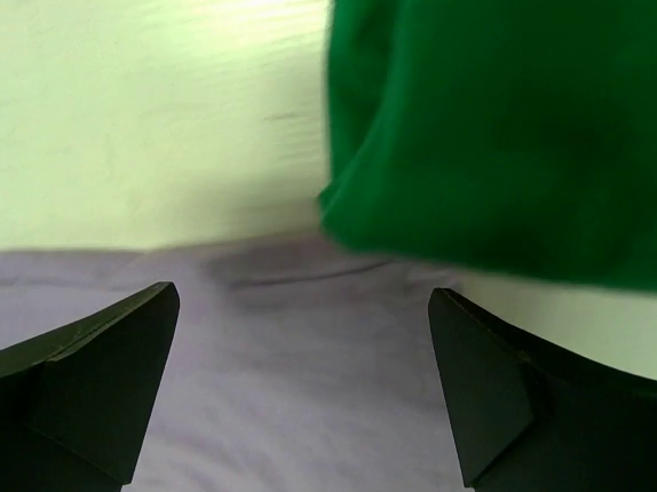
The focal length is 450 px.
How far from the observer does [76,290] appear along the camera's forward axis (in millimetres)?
200

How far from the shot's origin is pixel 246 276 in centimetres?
18.3

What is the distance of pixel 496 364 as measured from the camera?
95 mm

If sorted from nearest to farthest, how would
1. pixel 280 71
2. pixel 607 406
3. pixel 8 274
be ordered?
pixel 607 406, pixel 280 71, pixel 8 274

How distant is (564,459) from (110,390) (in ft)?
0.307

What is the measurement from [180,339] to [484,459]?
145mm

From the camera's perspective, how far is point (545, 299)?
167mm

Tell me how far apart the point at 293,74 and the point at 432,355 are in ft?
0.395

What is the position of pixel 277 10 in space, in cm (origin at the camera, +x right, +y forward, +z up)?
(-1.6, 14.1, 7.4)

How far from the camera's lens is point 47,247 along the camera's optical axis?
19.4 cm

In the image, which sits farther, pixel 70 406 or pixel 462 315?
pixel 462 315

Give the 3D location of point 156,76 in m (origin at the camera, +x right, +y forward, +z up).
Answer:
(-0.061, 0.157, 0.060)

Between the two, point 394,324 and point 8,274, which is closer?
point 394,324

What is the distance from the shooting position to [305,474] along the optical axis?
226 mm

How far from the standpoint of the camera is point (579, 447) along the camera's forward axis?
65 millimetres

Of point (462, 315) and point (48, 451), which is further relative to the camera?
point (462, 315)

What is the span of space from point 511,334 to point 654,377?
0.114 metres

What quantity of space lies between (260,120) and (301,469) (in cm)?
17.2

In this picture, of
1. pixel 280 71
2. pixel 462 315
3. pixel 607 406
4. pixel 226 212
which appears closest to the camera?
pixel 607 406

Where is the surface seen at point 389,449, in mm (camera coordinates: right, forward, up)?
(29, 209, -96)

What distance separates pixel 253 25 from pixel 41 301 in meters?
0.160

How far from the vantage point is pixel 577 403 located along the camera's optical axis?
0.066 m

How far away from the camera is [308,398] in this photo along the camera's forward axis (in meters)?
0.205
